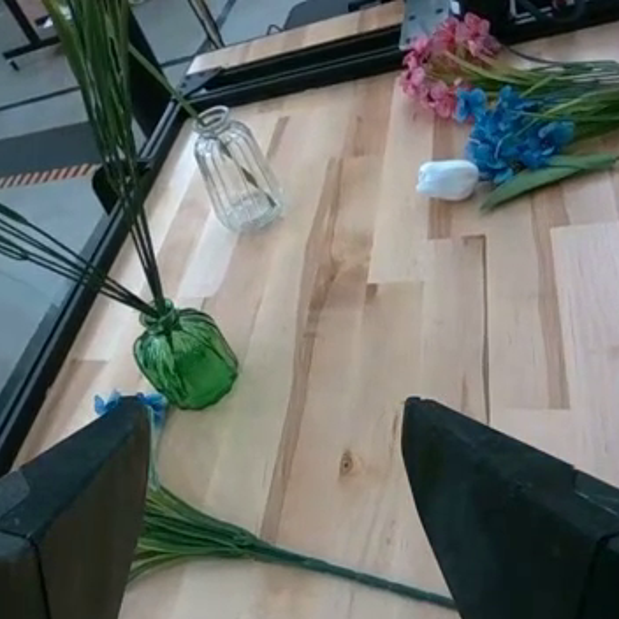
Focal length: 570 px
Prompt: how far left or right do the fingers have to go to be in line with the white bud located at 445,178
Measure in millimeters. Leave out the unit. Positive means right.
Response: +167

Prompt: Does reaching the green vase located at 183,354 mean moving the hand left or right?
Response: left

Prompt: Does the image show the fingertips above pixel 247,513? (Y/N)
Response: Y

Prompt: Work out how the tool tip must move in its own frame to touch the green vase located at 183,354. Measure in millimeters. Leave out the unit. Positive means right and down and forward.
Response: -42, +106, +280

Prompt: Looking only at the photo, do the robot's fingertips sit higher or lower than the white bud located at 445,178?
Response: lower

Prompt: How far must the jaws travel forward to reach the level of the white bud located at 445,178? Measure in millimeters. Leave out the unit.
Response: 378

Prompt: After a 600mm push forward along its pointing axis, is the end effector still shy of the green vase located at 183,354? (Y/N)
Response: N

